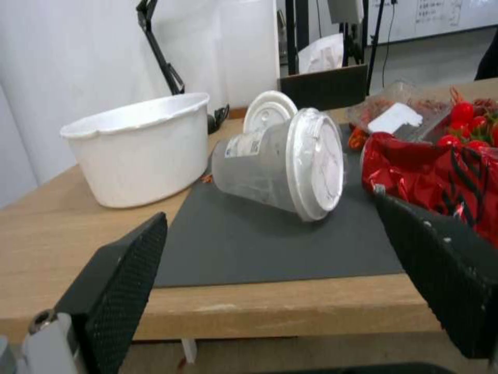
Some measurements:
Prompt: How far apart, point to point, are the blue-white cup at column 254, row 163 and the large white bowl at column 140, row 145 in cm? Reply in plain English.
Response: Straight-line distance, the blue-white cup at column 254, row 163 to the large white bowl at column 140, row 145: 15.4 cm.

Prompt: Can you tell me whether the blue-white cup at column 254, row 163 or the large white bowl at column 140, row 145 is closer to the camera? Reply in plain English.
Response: Looking at the blue-white cup at column 254, row 163 and the large white bowl at column 140, row 145, the camera sits closer to the blue-white cup.

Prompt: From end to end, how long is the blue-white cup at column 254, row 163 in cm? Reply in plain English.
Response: A ruler laid along the blue-white cup at column 254, row 163 would read about 12.9 cm.

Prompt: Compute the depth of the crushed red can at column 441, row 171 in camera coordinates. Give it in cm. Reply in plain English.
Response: In this image, the depth of the crushed red can at column 441, row 171 is roughly 21.6 cm.

